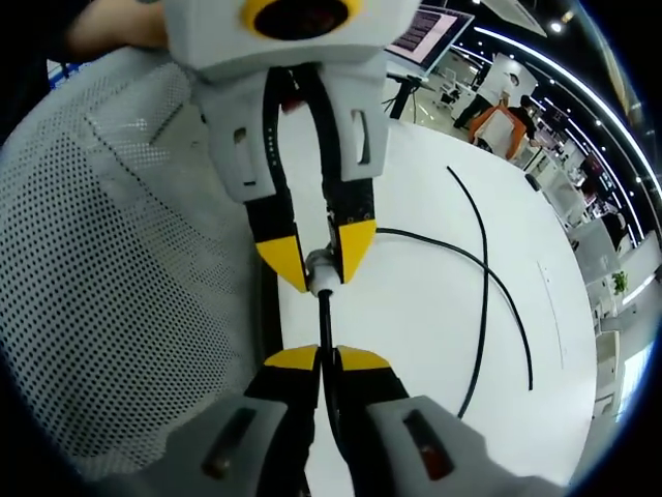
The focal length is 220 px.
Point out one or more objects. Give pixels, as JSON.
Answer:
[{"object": "short black cable", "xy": [324, 320]}, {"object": "small pale grey cable gland", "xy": [320, 273]}]

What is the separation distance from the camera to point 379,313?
0.21 m

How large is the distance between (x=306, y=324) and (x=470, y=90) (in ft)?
15.61

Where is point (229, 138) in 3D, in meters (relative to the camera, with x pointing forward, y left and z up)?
(0.075, 0.042, 0.047)

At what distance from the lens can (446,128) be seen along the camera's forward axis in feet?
8.84

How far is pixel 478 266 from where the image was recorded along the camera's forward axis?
0.28 m

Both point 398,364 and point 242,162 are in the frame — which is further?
point 398,364

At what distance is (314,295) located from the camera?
0.405ft

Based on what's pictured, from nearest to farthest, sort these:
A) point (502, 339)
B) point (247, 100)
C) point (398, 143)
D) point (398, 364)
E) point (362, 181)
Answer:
point (247, 100) → point (362, 181) → point (398, 364) → point (502, 339) → point (398, 143)

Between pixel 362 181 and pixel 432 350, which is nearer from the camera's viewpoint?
pixel 362 181

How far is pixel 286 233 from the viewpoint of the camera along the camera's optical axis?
10.3 centimetres

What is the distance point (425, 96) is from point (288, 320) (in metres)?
5.32

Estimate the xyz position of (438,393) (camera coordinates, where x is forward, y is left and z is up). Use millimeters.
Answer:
(176, -114, -152)

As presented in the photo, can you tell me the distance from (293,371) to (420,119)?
3415 mm

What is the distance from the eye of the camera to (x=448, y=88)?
324.6 cm

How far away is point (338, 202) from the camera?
0.343ft

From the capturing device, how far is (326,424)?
0.486 feet

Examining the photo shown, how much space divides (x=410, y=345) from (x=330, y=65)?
0.769 feet
